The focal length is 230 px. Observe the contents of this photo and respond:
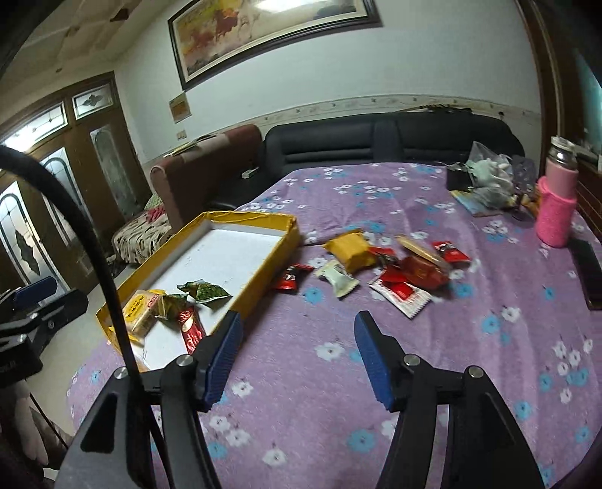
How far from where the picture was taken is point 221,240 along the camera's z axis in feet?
1.40

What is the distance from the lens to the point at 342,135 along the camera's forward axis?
4.243 feet

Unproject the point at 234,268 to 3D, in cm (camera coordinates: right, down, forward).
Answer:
(-10.0, 2.2, 35.6)

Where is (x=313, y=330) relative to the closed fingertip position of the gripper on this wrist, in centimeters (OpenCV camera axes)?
(1.5, 4.6, 11.4)

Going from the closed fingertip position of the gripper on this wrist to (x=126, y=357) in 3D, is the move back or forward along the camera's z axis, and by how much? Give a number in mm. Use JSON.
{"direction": "back", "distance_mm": 71}

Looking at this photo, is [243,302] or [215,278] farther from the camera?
[215,278]

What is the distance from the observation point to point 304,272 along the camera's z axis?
0.32m

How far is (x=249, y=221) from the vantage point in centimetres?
42.3

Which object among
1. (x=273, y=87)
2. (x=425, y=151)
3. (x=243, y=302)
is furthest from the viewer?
(x=273, y=87)

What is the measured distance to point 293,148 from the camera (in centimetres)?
146.5

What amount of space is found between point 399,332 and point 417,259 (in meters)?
0.09

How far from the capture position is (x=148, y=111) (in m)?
1.96

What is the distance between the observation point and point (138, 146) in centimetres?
232.4

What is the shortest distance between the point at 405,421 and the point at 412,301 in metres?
0.21

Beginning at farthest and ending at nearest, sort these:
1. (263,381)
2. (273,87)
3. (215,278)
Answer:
1. (273,87)
2. (215,278)
3. (263,381)

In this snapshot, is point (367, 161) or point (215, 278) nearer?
point (215, 278)

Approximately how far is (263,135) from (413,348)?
193.9cm

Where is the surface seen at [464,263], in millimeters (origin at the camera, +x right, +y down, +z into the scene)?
(224, 13, 256)

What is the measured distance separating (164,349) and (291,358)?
166 millimetres

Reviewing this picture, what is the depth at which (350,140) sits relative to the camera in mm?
1283

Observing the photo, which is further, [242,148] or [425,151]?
[242,148]

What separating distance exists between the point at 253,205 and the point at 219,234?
12.9 centimetres

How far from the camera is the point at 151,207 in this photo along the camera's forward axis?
2.12 metres

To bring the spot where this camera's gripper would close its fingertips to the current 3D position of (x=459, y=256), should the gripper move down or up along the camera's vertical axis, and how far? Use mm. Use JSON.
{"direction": "up", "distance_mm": 34}

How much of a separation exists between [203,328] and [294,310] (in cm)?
11.7

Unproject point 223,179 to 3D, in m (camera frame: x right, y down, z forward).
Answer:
(-0.508, -0.505, 1.459)

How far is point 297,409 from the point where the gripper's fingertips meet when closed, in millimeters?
110
